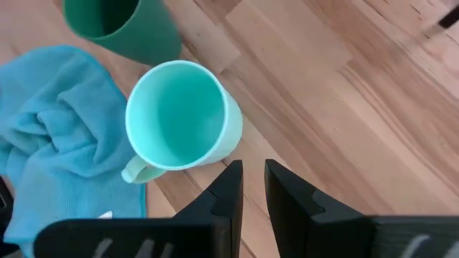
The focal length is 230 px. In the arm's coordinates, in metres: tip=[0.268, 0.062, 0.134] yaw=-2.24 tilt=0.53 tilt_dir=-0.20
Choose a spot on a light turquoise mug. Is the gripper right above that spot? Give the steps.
Light turquoise mug: at (183, 115)
Going straight down, the gripper lands at: (278, 162)
Error right in the picture ≈ -0.102 m
Error up in the picture ≈ 0.052 m
Picture right, in the arm's axes = (cos(yaw), sin(yaw)) = (cos(-2.24), sin(-2.24)) = (-0.620, -0.784)
Picture up, in the arm's axes = (-sin(yaw), cos(yaw)) = (0.784, -0.620)
Move = error right * picture right + error up * picture up = -0.102 * (-0.620, -0.784) + 0.052 * (0.784, -0.620) = (0.104, 0.048) m
Goal = tip + move = (0.268, 0.062) + (0.104, 0.048) = (0.372, 0.110) m
Distance to move = sqrt(0.104^2 + 0.048^2) = 0.115 m
Lined up (within 0.02 m)? 0.115 >= 0.02, so no
